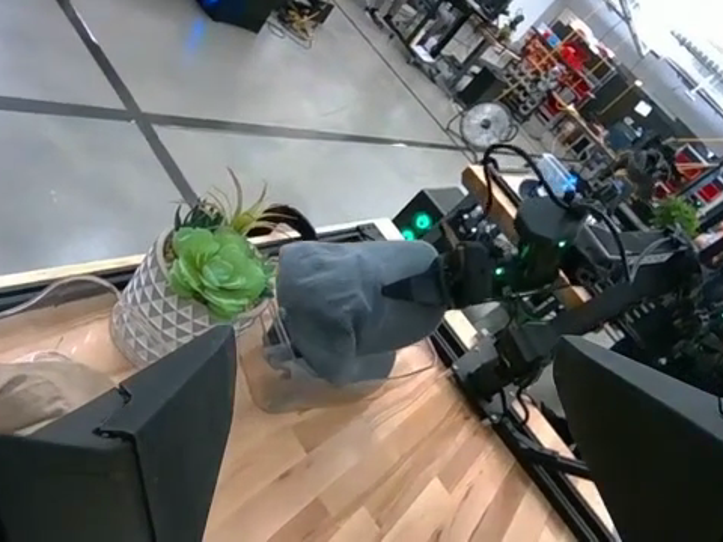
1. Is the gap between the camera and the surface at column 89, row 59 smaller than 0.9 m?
Nope.
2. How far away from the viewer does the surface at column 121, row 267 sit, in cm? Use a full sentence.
Looking through the camera, the surface at column 121, row 267 is about 59.2 cm away.
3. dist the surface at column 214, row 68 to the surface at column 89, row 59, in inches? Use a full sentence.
The Euclidean distance from the surface at column 214, row 68 to the surface at column 89, row 59 measures 32.4 in.
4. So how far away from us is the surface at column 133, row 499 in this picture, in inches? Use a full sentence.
The distance from the camera to the surface at column 133, row 499 is 2.5 in.
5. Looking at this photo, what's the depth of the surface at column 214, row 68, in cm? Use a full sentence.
Seen from the camera, the surface at column 214, row 68 lies at a depth of 291.1 cm.
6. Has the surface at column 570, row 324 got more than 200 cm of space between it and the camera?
Nope.
